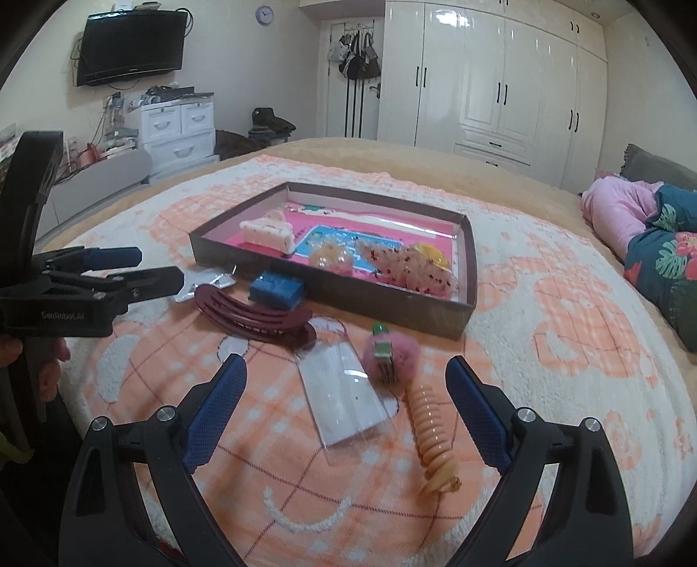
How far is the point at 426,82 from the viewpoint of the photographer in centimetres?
191.1

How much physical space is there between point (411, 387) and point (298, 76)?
331.4 cm

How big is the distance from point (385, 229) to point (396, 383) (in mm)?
249

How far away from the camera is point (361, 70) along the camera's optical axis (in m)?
2.345

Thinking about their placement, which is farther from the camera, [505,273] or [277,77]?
[277,77]

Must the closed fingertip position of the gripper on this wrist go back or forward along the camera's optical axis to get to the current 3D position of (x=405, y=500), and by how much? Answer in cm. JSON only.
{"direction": "back", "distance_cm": 2.6}

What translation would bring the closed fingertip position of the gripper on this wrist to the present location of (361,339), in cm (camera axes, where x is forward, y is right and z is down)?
(7.8, 1.1, 0.5)

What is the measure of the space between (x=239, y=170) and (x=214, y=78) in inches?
67.29

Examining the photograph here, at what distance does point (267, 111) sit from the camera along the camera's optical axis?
2052 mm

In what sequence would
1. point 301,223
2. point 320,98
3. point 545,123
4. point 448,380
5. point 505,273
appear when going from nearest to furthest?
point 448,380 < point 505,273 < point 301,223 < point 545,123 < point 320,98

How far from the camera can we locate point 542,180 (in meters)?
1.938

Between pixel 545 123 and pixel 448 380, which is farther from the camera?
pixel 545 123

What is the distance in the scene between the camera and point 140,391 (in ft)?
0.457

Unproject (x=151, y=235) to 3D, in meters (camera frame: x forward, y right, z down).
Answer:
(0.329, -0.300, -0.078)

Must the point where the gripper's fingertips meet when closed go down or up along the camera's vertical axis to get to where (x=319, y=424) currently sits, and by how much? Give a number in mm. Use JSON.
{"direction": "down", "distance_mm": 44}

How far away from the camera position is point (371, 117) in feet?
8.840

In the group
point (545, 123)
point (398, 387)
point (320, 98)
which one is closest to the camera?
point (398, 387)

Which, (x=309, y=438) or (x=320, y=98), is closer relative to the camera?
(x=309, y=438)

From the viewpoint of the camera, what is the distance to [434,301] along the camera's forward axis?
0.197m

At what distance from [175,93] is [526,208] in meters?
1.855

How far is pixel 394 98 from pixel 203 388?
2821 mm

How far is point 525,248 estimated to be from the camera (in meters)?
0.358

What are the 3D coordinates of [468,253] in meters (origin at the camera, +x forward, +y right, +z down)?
(0.280, 0.139, -0.037)

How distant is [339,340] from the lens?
205 millimetres

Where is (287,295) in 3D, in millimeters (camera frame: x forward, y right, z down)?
(209, -46, 7)

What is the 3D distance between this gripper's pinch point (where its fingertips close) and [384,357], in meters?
0.033

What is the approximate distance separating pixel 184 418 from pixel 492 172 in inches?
54.75
